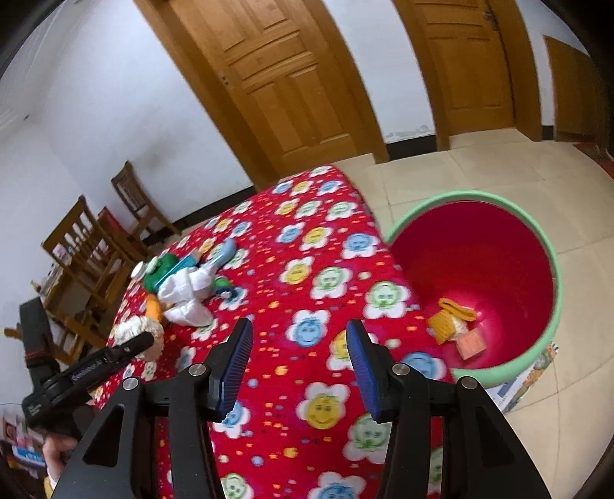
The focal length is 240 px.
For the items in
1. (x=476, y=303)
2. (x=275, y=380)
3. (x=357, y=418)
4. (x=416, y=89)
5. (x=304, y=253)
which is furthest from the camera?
(x=416, y=89)

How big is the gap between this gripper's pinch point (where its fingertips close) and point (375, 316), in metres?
0.081

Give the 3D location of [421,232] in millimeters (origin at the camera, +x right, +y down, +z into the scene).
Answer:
(169, -43, 303)

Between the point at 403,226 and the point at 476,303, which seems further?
the point at 476,303

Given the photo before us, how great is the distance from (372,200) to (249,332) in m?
1.234

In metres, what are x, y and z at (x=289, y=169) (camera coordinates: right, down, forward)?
(-0.098, -0.734, 1.770)

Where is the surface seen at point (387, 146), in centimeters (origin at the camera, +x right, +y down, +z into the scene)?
(54.8, -74.2, 131.5)

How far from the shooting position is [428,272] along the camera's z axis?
0.354 meters

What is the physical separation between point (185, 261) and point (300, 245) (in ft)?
0.614

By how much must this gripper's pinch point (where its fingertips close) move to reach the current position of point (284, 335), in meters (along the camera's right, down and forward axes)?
(-0.018, 0.031, 0.083)

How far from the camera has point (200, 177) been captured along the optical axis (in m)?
1.684

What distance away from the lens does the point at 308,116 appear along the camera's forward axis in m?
1.423

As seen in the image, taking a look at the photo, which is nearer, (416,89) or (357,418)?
(357,418)

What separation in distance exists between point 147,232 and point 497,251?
2.722 m

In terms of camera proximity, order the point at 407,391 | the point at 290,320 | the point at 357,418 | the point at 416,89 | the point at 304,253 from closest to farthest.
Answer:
the point at 407,391 < the point at 357,418 < the point at 290,320 < the point at 304,253 < the point at 416,89

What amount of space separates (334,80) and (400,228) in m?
1.438

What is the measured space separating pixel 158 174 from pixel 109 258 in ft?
2.987

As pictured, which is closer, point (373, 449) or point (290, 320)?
point (373, 449)

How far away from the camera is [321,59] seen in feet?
3.543

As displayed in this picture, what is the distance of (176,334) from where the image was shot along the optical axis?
28.0 cm

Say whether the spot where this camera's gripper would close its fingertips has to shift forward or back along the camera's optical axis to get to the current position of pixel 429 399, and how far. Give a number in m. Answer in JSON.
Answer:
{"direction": "back", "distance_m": 0.066}

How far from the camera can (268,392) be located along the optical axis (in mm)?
179

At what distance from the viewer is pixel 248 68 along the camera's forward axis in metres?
1.173

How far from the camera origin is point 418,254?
32.5 cm

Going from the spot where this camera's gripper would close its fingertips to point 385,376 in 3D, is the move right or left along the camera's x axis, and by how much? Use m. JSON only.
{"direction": "right", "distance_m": 0.028}

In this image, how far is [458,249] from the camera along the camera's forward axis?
0.314 meters

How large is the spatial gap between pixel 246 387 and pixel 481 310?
420 millimetres
